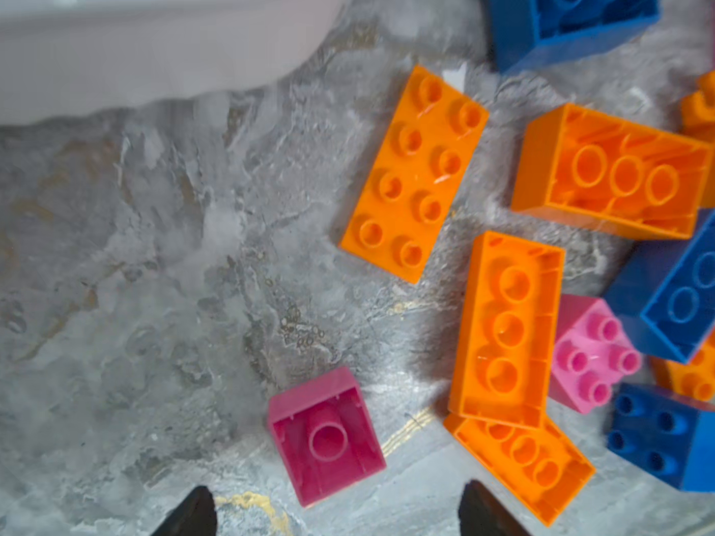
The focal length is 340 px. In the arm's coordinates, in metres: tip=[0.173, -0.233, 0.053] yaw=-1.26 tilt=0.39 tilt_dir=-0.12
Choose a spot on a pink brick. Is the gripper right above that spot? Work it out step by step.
Pink brick: at (321, 427)
Spot straight below the gripper: (320, 458)
Gap right in the picture ≈ 0.001 m
Gap up in the picture ≈ 0.008 m
Picture right, in the arm's axes = (cos(yaw), sin(yaw)) = (cos(-1.26), sin(-1.26)) = (0.306, -0.952)
Picture up, in the arm's axes = (-sin(yaw), cos(yaw)) = (0.952, 0.306)
Move = gap right × picture right + gap up × picture up = 0.001 × (0.306, -0.952) + 0.008 × (0.952, 0.306) = (0.008, 0.001) m
Target = tip + move = (0.173, -0.233) + (0.008, 0.001) = (0.181, -0.232) m
Distance to move = √(0.008² + 0.001²) = 0.008 m
Lined up (within 0.02 m)? 0.008 < 0.02, so yes
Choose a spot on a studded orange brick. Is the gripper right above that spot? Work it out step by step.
Studded orange brick: at (501, 380)
Spot straight below the gripper: (320, 458)
Gap right in the picture ≈ 0.070 m
Gap up in the picture ≈ 0.021 m
Picture right, in the arm's axes = (cos(yaw), sin(yaw)) = (cos(-1.26), sin(-1.26)) = (0.306, -0.952)
Picture up, in the arm's axes = (-sin(yaw), cos(yaw)) = (0.952, 0.306)
Move = gap right × picture right + gap up × picture up = 0.070 × (0.306, -0.952) + 0.021 × (0.952, 0.306) = (0.041, -0.060) m
Target = tip + move = (0.173, -0.233) + (0.041, -0.060) = (0.214, -0.293) m
Distance to move = √(0.041² + (-0.060)²) = 0.073 m
Lined up (within 0.02 m)? 0.073 ≥ 0.02, so no
